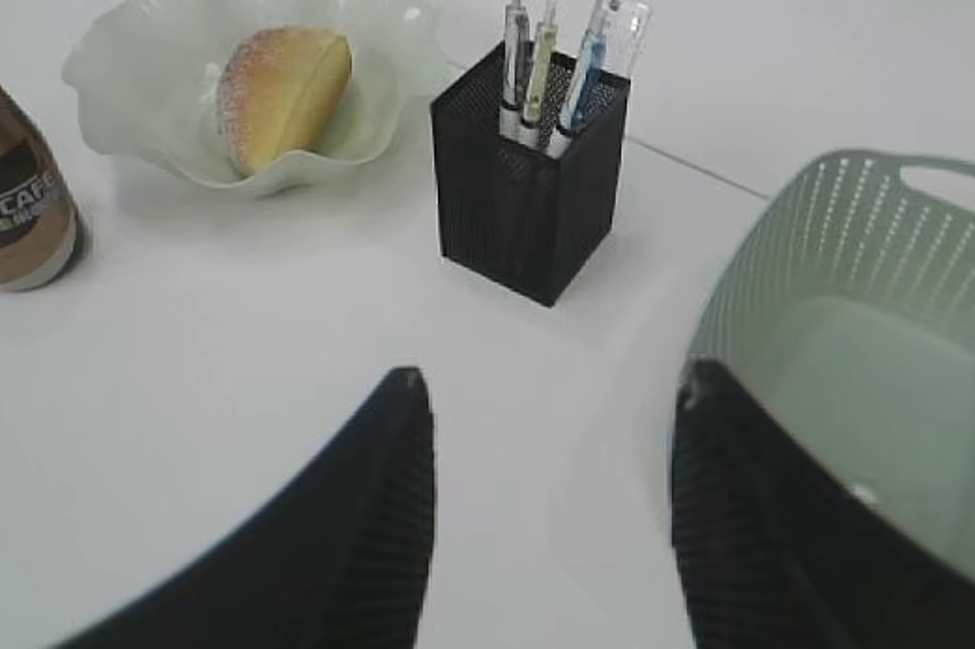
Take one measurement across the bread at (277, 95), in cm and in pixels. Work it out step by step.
True span ≈ 6.3 cm
Opposite edges: (224, 70), (328, 121)
Span in pixels = √((328 - 224)² + (121 - 70)²) = 116 px
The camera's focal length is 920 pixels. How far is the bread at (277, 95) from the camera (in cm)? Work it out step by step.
Depth = focal length · true span / span in pixels = 920 · 6.3 / 116 = 50.0 cm
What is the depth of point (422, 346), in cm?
46.4
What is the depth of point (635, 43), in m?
0.447
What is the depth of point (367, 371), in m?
0.453
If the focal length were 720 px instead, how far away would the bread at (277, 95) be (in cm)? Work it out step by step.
Depth = focal length · true span / span in pixels = 720 · 6.3 / 116 = 39.1 cm
